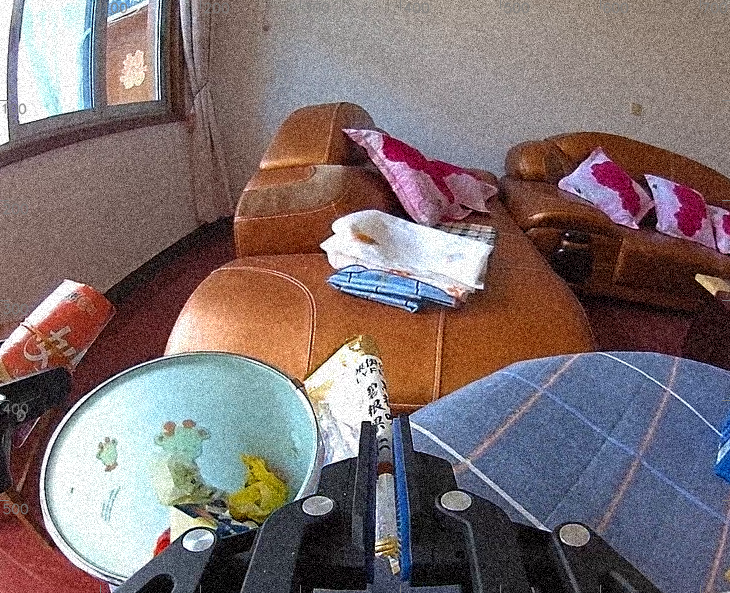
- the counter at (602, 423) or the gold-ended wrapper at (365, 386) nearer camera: The gold-ended wrapper
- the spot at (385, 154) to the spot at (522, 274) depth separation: 345 mm
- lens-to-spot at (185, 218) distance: 2268 mm
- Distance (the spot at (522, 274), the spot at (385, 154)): 665 mm
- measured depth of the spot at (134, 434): 299 mm
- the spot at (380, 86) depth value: 2228 mm
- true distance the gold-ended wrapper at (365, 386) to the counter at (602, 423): 186 mm
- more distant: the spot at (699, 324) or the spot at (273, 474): The spot at (699, 324)
